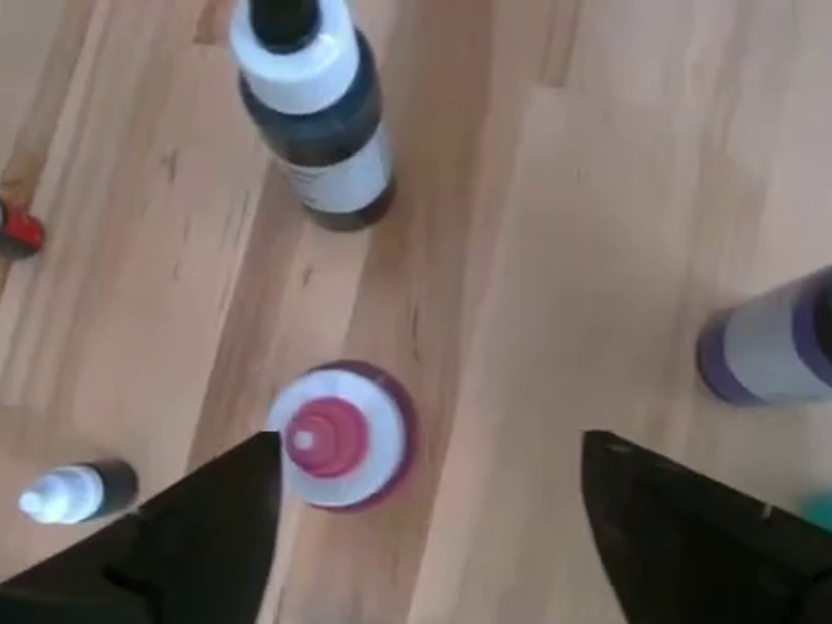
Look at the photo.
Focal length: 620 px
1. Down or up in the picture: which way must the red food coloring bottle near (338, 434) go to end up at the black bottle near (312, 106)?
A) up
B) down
A) up
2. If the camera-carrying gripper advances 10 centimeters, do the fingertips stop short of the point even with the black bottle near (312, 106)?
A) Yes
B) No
B) No
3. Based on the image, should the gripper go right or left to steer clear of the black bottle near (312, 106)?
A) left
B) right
B) right
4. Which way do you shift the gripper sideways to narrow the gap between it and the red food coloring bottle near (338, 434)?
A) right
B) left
B) left
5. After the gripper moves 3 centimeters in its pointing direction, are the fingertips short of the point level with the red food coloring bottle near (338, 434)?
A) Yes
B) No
B) No
